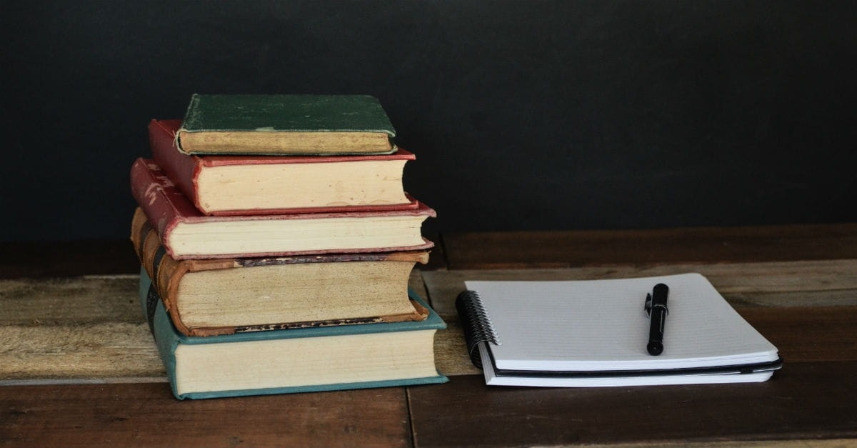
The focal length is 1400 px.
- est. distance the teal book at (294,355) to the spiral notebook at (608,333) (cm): 17
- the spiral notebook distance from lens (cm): 76
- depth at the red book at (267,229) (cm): 69
